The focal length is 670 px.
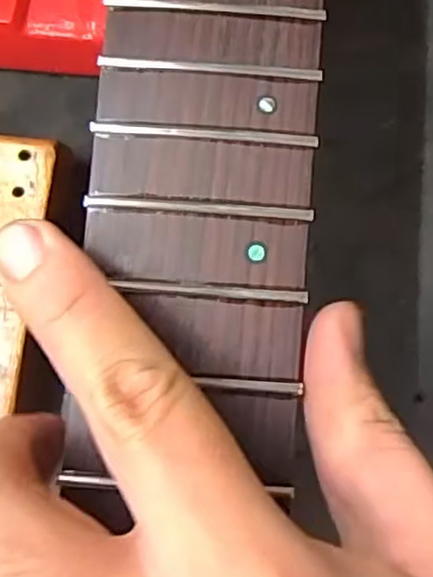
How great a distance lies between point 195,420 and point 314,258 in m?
0.136

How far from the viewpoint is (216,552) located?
123 mm

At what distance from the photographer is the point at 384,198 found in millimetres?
261

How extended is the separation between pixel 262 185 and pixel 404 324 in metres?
0.111

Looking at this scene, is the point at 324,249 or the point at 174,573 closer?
the point at 174,573

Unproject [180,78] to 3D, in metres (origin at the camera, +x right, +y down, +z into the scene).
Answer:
(-0.009, -0.057, 0.177)

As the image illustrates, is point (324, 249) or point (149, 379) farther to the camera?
point (324, 249)

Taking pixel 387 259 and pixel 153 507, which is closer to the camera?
pixel 153 507

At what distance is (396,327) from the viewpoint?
25.7cm

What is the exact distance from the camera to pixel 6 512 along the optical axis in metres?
0.130

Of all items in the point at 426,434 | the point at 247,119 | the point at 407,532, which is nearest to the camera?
the point at 407,532

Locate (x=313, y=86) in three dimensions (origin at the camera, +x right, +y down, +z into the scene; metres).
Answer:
(0.027, -0.056, 0.177)

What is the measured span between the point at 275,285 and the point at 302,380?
2.5cm

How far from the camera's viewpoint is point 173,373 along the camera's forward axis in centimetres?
14.4

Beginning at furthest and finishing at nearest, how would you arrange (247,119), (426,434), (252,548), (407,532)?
1. (426,434)
2. (247,119)
3. (407,532)
4. (252,548)

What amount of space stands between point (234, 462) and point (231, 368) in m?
0.037

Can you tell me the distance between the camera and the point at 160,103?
0.177 meters

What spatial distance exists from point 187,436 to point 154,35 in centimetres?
10.8

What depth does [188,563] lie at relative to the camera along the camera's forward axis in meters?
0.123

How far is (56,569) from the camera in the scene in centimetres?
12.4

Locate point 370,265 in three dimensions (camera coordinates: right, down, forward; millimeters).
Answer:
(61, -10, 260)

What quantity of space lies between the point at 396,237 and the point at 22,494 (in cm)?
17.6

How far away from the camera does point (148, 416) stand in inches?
5.38
